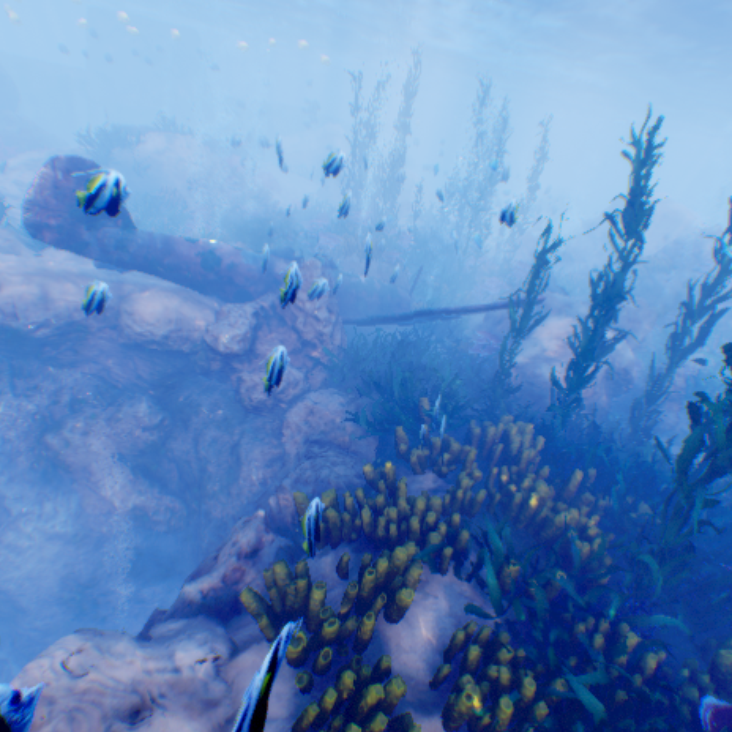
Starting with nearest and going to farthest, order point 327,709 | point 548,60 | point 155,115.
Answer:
point 327,709
point 548,60
point 155,115

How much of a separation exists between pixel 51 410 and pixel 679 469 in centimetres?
1351

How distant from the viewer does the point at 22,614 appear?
1278 cm

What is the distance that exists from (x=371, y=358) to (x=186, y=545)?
6869 mm

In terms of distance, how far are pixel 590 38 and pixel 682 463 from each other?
33219 mm

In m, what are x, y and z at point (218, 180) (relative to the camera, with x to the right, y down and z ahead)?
(-7.70, -9.57, 27.25)

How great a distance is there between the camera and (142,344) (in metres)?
11.7

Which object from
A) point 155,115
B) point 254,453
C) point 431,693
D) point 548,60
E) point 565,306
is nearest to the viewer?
point 431,693

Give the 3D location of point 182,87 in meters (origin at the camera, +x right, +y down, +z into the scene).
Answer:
(-16.98, -25.52, 48.86)

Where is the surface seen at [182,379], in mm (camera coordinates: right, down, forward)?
(-4807, 401, 13272)

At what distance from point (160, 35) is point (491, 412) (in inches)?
2078

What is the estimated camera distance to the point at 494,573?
18.4ft

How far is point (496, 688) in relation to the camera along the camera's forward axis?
4359mm

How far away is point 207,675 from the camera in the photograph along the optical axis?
14.2 ft

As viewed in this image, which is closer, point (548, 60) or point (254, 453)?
point (254, 453)

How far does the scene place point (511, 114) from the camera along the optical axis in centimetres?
7456

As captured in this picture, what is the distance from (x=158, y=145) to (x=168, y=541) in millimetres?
20601

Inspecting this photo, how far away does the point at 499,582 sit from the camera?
549 cm

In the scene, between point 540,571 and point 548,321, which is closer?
point 540,571

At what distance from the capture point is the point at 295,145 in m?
46.7

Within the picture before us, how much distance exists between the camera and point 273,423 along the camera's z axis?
11352mm

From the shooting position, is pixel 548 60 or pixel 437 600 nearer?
pixel 437 600

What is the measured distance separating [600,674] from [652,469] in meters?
5.18
